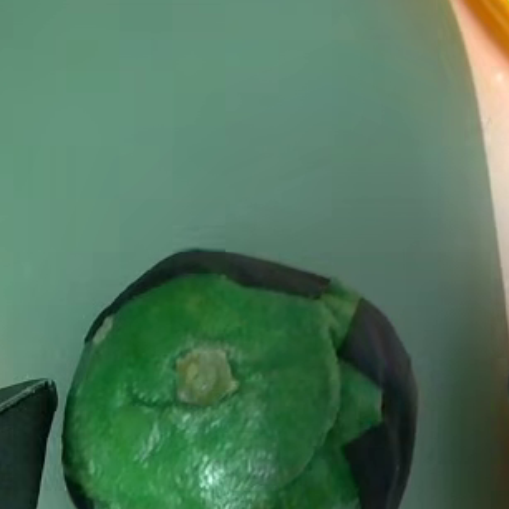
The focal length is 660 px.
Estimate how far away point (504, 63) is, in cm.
20.0
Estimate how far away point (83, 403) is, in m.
0.097
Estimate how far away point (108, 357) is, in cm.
9.7
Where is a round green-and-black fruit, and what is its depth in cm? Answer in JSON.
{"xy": [242, 418], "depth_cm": 9.1}
